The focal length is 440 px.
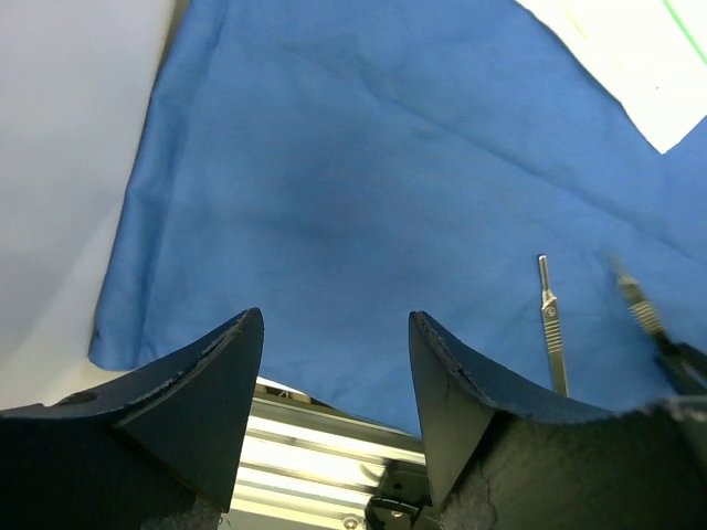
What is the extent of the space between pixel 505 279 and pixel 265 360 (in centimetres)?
15.5

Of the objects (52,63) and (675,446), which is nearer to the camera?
(675,446)

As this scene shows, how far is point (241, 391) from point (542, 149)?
0.198 m

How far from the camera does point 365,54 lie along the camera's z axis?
212 mm

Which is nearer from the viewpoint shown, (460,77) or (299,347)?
(460,77)

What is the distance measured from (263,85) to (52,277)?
0.129 m

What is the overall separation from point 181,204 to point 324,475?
0.217 m

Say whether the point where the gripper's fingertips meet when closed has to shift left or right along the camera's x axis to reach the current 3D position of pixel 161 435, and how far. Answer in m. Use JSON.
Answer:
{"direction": "left", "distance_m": 0.027}

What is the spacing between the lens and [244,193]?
0.235 metres

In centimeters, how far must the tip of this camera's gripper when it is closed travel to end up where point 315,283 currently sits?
10.8

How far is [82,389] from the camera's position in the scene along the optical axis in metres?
0.215

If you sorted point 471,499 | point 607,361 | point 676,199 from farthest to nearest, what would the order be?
point 607,361 > point 676,199 > point 471,499

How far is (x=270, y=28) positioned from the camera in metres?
0.207

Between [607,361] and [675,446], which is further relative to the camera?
[607,361]

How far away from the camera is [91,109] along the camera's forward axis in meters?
0.164

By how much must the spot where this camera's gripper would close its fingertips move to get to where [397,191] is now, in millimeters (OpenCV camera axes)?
(30, -60, 88)

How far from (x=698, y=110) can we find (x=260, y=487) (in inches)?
14.11

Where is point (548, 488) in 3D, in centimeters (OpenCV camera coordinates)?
(2.4, 2.7, 5.2)

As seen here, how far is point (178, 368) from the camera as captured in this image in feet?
0.301

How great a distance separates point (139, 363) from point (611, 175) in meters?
0.270

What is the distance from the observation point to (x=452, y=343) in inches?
4.29

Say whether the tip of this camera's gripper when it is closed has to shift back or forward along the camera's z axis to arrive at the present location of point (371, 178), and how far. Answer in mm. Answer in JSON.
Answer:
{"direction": "forward", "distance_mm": 85}

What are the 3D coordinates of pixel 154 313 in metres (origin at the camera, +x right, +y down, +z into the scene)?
(-0.103, 0.022, 0.225)

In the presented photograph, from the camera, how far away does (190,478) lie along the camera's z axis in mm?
85

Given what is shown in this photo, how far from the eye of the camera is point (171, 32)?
0.666ft

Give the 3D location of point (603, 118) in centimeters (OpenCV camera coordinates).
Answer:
(13.2, -7.9, 22.5)

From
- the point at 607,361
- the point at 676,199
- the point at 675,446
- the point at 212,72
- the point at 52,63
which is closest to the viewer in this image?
the point at 675,446
